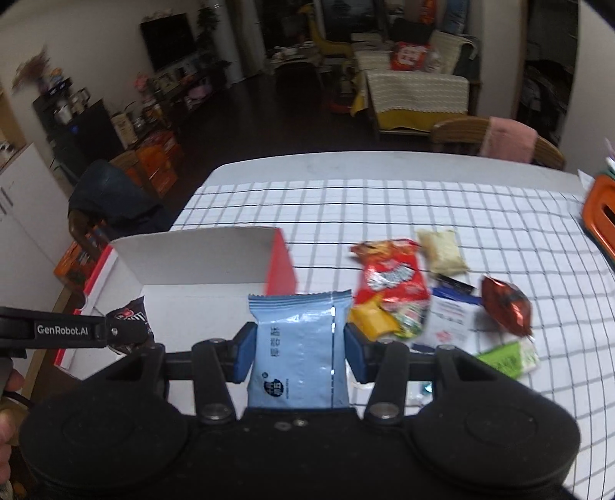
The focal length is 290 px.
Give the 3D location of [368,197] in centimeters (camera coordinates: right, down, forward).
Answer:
(12.0, -11.7, 50.2)

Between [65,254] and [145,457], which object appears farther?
[65,254]

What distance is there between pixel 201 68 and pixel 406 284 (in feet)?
14.479

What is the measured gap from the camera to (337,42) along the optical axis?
344.5 centimetres

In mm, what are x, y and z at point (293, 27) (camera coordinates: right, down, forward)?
(-133, -3746, 3436)

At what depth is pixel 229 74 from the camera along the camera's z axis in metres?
3.728

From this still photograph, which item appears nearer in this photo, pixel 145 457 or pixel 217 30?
pixel 145 457

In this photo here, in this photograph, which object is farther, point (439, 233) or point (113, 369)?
point (439, 233)

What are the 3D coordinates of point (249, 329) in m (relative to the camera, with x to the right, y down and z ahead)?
(-0.024, 0.031, 0.131)

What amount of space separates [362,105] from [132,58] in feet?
8.289

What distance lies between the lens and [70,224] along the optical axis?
0.636m

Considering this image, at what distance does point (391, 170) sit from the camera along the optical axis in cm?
54.9

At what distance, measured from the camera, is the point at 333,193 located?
0.526 metres

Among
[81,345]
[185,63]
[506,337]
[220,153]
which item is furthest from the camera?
[185,63]

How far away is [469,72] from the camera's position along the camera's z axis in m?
1.419

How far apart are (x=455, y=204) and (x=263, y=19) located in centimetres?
490.1

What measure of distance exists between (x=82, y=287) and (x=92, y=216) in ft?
3.413

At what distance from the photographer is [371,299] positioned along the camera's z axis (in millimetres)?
344

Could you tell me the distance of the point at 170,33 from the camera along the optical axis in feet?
8.200

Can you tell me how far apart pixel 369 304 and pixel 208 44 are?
182.66 inches

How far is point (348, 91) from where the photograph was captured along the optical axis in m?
2.454

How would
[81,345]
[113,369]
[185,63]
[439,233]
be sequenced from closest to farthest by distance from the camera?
[113,369]
[81,345]
[439,233]
[185,63]

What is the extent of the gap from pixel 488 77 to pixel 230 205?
81.65 inches
